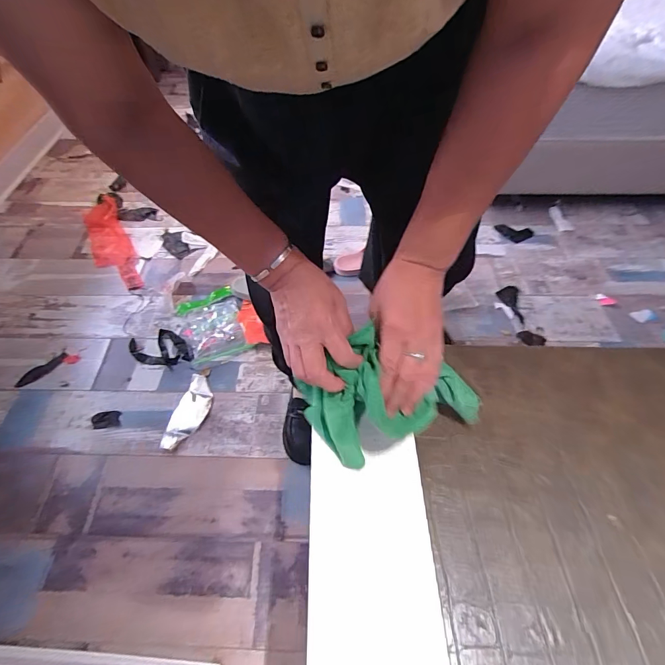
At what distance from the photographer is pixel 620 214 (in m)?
1.47

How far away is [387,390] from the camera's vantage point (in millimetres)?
396

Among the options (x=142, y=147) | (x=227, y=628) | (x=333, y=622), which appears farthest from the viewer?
(x=227, y=628)

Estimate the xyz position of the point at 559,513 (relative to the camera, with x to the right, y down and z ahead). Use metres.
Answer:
(0.224, 0.179, 0.418)

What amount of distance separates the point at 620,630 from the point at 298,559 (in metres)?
0.55

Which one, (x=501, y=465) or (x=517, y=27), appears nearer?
(x=517, y=27)

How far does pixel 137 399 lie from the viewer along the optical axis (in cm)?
97.0

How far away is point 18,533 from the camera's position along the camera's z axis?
2.570ft

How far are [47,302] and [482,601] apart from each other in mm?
1276

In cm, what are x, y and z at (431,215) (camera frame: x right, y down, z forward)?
(9.4, -11.4, 37.1)

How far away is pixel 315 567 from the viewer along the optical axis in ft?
1.27

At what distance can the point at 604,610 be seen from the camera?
1.230 feet

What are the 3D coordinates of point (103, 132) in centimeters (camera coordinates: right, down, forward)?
(-18.6, -16.3, 28.7)

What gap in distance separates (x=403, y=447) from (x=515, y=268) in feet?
3.40

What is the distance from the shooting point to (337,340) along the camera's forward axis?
0.40m

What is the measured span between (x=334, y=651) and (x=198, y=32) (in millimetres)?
478

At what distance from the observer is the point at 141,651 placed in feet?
2.27

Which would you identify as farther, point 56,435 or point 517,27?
point 56,435

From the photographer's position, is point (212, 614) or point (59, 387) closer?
point (212, 614)

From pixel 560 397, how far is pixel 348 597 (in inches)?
13.02

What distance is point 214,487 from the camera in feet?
2.92

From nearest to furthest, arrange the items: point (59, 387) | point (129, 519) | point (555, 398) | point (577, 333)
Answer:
1. point (555, 398)
2. point (129, 519)
3. point (59, 387)
4. point (577, 333)

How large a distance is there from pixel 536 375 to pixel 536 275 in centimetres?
88.6
